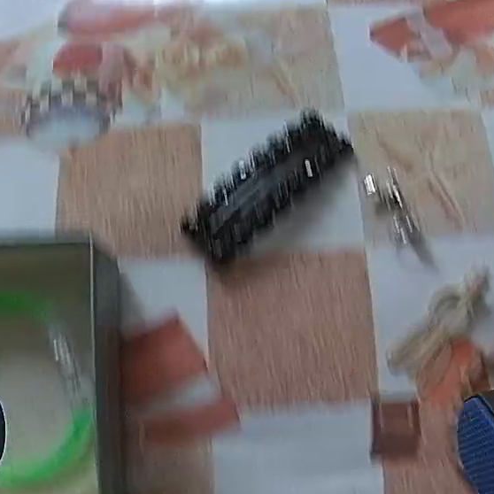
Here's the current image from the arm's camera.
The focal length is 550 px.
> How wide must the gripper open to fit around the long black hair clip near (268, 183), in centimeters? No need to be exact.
roughly 3cm
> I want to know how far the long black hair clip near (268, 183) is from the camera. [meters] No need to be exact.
Approximately 0.23m.
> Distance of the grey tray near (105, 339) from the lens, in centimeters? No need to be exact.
20cm or so.
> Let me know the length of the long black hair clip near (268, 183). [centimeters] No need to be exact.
It comes to about 8cm.
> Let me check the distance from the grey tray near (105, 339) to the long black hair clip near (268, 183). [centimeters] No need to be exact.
roughly 9cm
